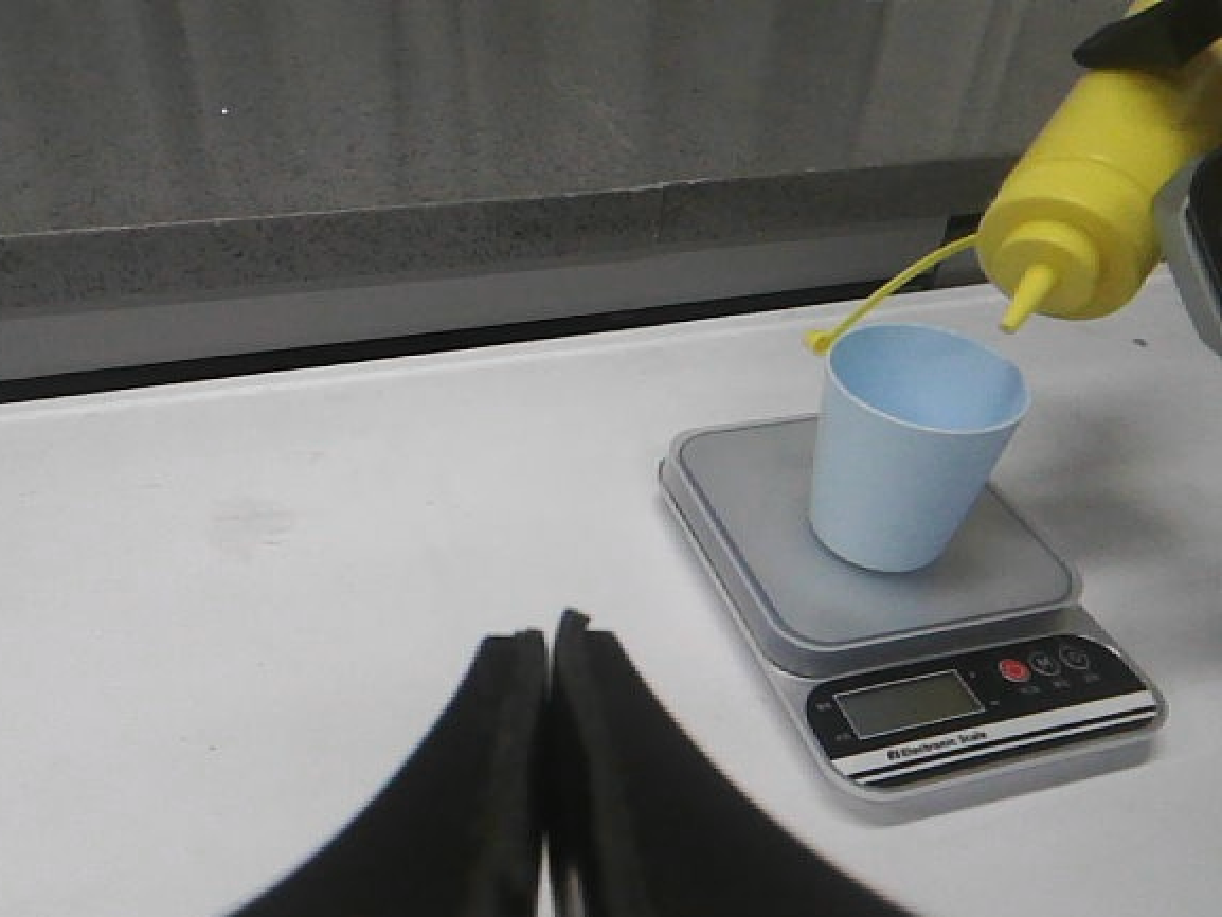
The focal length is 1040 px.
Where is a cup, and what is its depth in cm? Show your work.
Pixel: (922, 403)
Opposite edges: (833, 550), (954, 334)
Apparent size = sqrt((954 - 833)^2 + (550 - 334)^2) = 248 px
Physical size ≈ 10.1 cm
Distance from the camera = focal length * physical size / apparent size = 1040 * 10.1 / 248 = 42.4 cm
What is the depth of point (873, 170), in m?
0.638
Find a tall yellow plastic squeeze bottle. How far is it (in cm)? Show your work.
Pixel: (1068, 244)
Opposite edges: (1017, 327), (1171, 71)
Apparent size = sqrt((1171 - 1017)^2 + (327 - 71)^2) = 299 px
Physical size ≈ 11.0 cm
Distance from the camera = focal length * physical size / apparent size = 1040 * 11.0 / 299 = 38.3 cm
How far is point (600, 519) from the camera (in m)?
0.509
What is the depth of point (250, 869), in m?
0.357
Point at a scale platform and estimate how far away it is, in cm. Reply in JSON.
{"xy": [964, 668], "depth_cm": 41.6}
